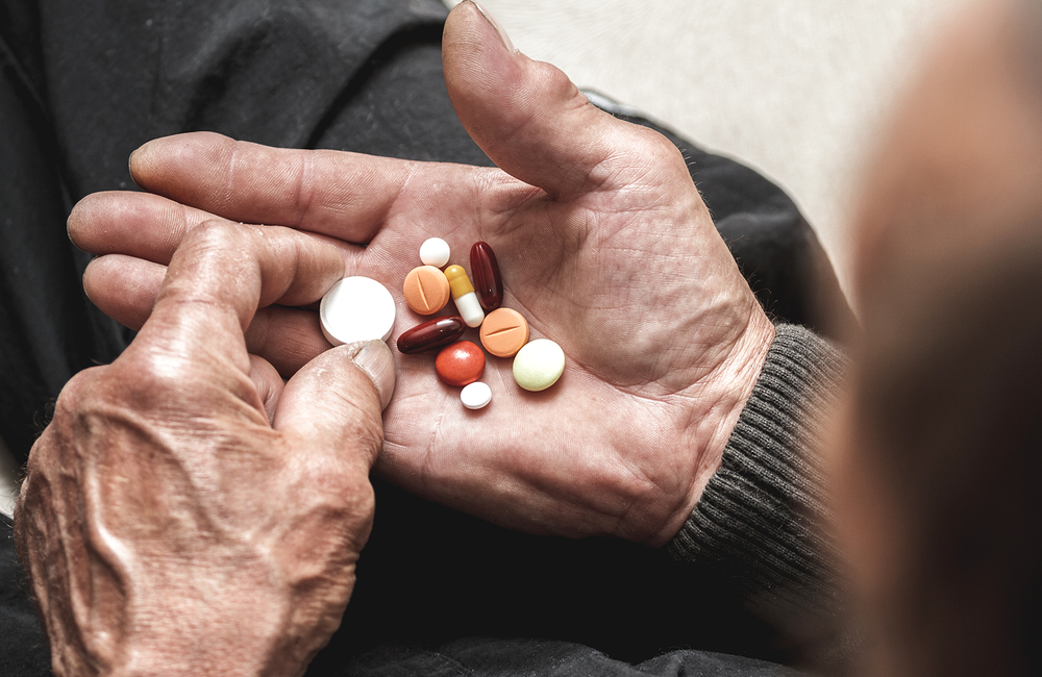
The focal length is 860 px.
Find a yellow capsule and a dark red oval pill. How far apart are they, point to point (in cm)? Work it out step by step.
Yellow capsule: at (465, 296), depth ≈ 23.4 cm
Dark red oval pill: at (486, 276), depth ≈ 23.2 cm
Difference across the image ≈ 0.8 cm
Depth difference = 23.4 - 23.2 = 0.2 cm
Distance = sqrt(difference across the image^2 + depth difference^2) = sqrt(0.8^2 + 0.2^2) = 0.8 cm
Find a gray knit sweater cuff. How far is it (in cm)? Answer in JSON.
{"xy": [772, 485], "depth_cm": 21.6}
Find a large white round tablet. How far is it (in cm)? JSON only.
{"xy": [356, 311], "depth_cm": 22.5}
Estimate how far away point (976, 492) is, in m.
0.11
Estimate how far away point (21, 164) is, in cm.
24.9
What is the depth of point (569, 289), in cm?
23.3
